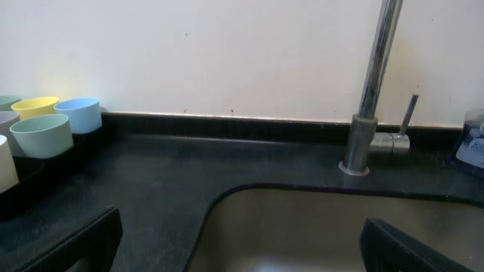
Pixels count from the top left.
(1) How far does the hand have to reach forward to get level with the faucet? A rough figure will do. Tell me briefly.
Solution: Around 270 millimeters to go.
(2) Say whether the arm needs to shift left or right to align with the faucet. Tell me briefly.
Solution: Right, I think.
